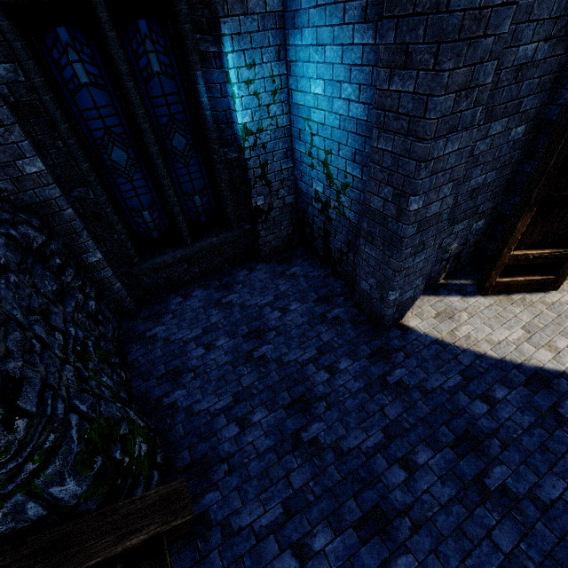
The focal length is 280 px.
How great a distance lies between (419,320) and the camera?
4938 mm

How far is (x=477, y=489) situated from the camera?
3164mm

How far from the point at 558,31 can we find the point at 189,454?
22.3 feet

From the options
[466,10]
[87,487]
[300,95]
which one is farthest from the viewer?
[300,95]

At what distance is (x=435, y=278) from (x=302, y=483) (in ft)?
13.6

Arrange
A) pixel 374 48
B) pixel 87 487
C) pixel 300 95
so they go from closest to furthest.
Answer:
1. pixel 87 487
2. pixel 374 48
3. pixel 300 95

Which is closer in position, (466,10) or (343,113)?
(466,10)

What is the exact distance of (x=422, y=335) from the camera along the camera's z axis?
471 centimetres

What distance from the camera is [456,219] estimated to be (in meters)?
4.55

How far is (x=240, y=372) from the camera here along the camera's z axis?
4504 mm

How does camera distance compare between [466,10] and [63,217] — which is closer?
[466,10]

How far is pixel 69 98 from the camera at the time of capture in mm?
3992

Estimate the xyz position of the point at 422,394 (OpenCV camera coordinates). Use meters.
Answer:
(1.94, 1.55, 3.99)

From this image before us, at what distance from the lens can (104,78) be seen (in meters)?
4.05

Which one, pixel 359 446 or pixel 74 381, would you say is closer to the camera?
pixel 74 381

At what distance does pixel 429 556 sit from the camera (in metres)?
2.81

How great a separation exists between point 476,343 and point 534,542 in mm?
2423

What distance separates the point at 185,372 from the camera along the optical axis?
15.1 feet

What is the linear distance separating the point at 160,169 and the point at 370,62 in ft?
11.1

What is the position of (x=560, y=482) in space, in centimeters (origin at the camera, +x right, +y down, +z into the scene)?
(306, 220, 315)

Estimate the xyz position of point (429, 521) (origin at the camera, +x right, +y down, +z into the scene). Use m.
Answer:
(1.54, 2.51, 3.00)

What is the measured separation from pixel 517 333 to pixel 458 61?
413cm

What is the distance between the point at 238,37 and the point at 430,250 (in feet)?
13.4
